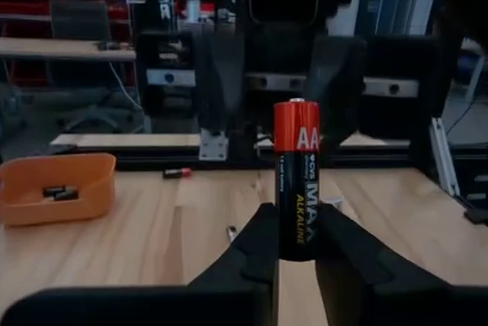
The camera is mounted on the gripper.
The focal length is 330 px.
The longest side of the black AAA battery is approximately 2 inches.
The distance from the camera to the black AAA battery is 4 inches.
